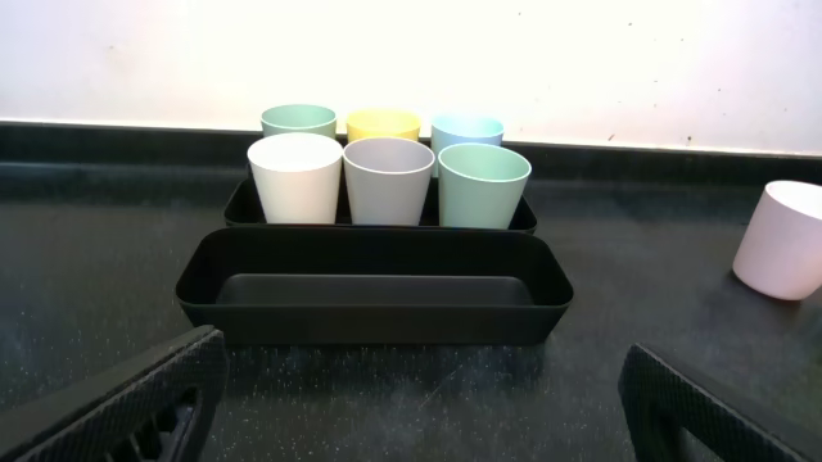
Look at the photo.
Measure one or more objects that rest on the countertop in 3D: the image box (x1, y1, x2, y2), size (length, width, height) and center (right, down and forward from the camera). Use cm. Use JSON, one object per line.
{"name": "black rectangular tray", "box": [176, 226, 573, 345], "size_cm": [26.9, 8.8, 4.2], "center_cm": [-2.1, 4.4, 30.6]}

